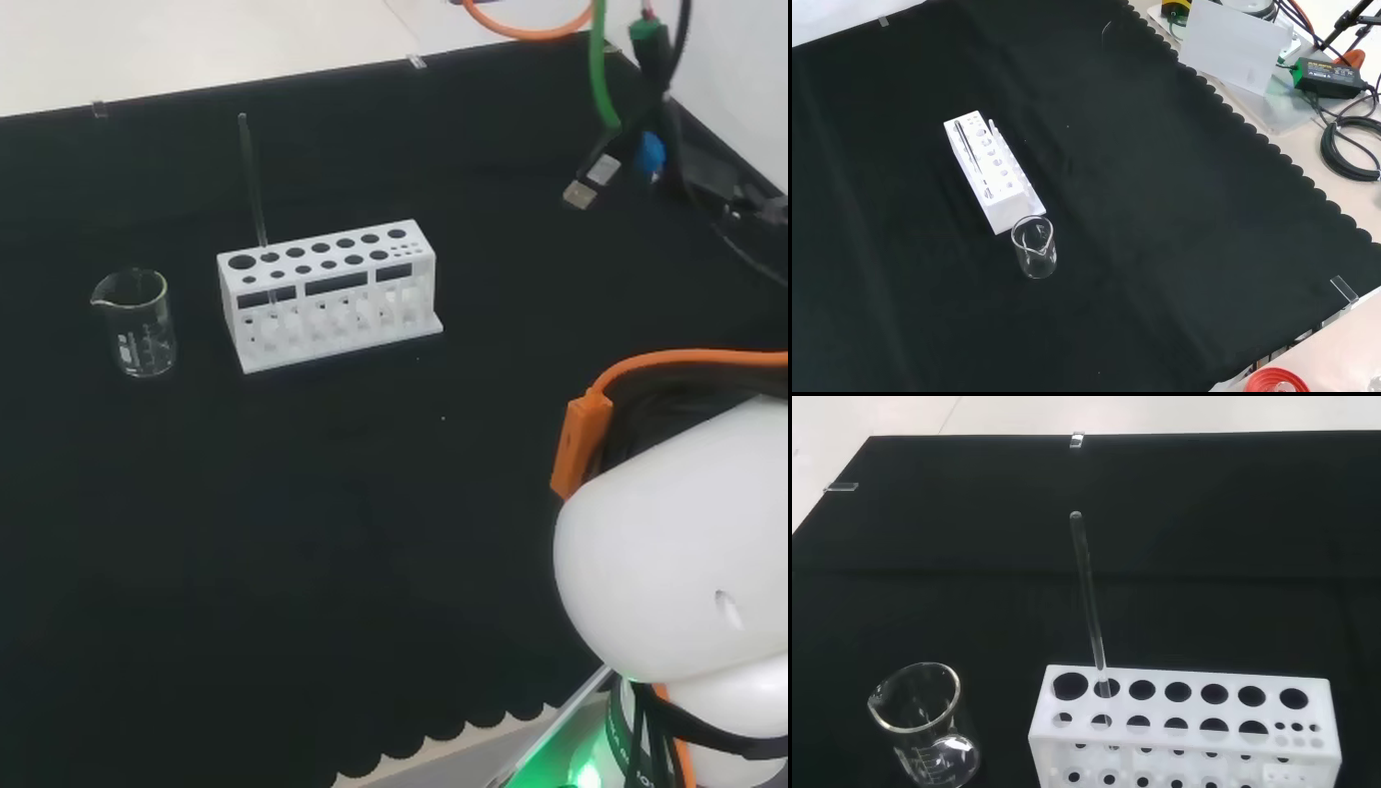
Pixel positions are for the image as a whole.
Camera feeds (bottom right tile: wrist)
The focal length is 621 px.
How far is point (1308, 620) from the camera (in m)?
0.666
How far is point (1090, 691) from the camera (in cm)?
49.7
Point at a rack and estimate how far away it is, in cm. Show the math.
Position in the image: (1185, 745)
Edges: (1029, 740), (1338, 740)
Apparent size = 1338 − 1029 = 309 px
True size ≈ 22.7 cm
Distance from the camera = focal length × true size ÷ apparent size = 621 × 22.7 ÷ 309 = 45.6 cm
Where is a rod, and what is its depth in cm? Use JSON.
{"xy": [1088, 600], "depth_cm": 46.0}
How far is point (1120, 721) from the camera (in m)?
0.475
